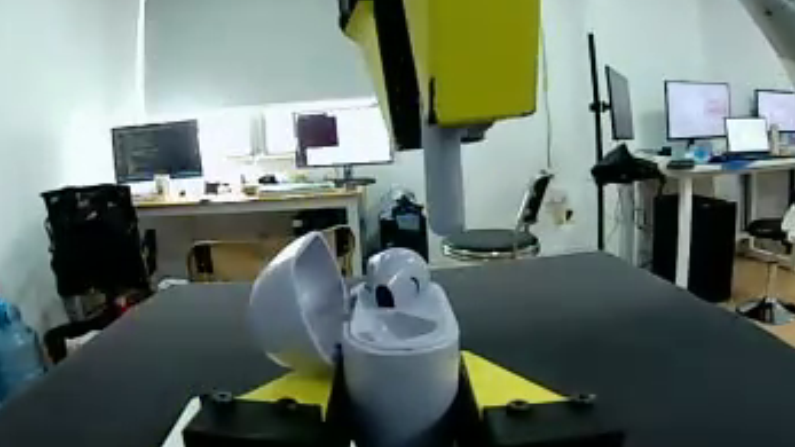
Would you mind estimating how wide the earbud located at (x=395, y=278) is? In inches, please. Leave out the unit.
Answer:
0.6
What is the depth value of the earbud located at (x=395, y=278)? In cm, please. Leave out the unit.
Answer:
10.4
